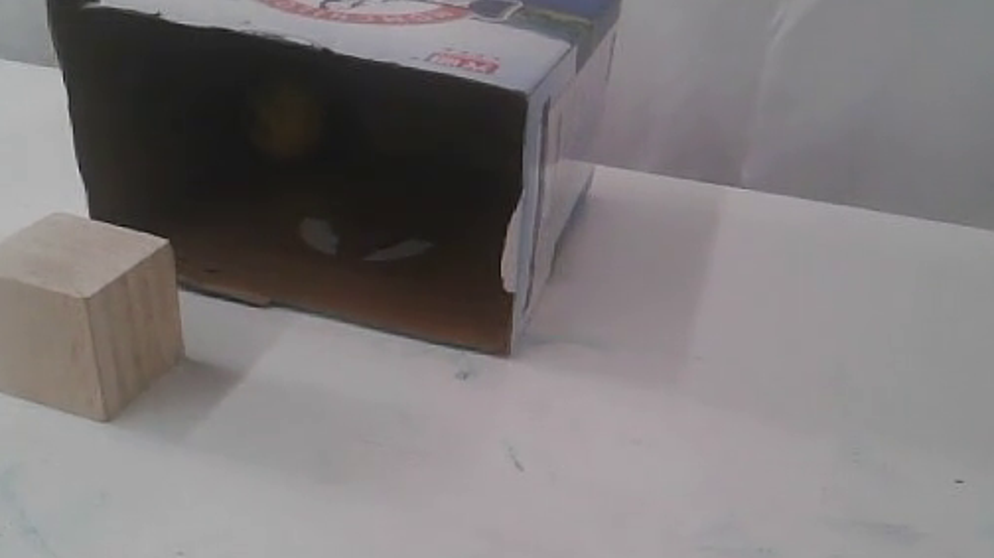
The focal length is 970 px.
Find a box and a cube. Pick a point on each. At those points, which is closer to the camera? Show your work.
Box: pixel (405, 204), depth ~ 55.4 cm
Cube: pixel (75, 296), depth ~ 38.5 cm
Depths: 38.5 < 55.4
Closer: cube
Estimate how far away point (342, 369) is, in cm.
46.6
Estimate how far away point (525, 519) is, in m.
0.384
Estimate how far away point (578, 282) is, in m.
0.556
